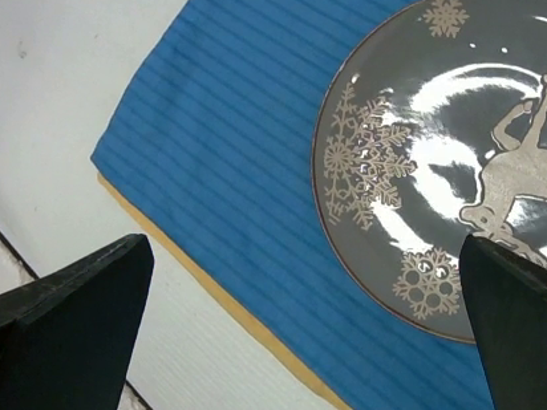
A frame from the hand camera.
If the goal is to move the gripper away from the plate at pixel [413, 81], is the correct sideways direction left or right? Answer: Left
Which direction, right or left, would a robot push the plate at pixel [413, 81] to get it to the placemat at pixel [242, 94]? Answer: Left
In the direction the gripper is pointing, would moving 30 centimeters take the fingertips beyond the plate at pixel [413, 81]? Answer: Yes
